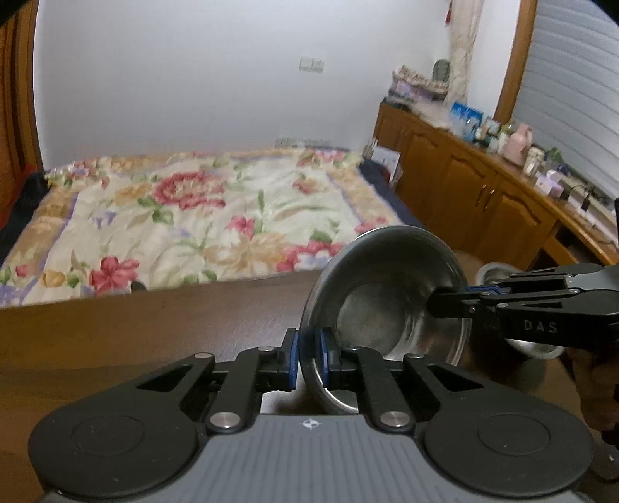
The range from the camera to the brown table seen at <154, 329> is 8.1 inches.
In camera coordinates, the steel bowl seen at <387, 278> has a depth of 7.8 inches.
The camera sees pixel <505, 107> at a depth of 49.9 inches.
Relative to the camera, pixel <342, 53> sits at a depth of 60.3 inches.
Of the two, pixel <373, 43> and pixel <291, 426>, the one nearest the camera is pixel <291, 426>.
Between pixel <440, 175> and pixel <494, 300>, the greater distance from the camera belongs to pixel <440, 175>.
